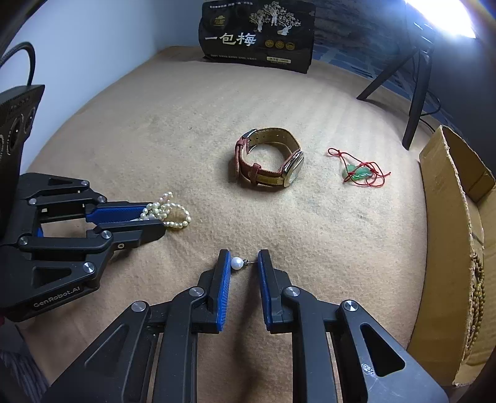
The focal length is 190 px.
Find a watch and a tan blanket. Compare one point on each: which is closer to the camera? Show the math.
Watch: pixel (283, 178), depth: about 14.1 cm
Tan blanket: pixel (166, 128), depth: about 20.4 cm
Comparison: 14.1 < 20.4
Closer: watch
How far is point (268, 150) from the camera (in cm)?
17.5
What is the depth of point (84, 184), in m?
0.115
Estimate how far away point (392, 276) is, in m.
0.106
